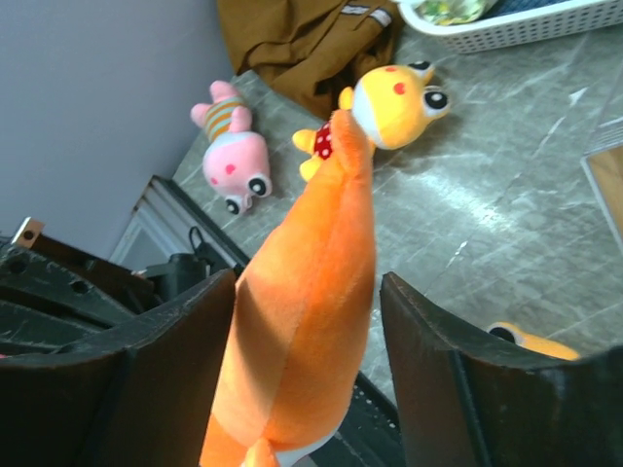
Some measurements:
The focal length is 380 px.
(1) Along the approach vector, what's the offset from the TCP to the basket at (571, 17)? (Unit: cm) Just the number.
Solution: 34.1
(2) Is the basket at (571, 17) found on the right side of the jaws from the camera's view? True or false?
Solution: true
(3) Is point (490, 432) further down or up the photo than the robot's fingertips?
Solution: down
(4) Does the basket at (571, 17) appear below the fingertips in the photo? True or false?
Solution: false
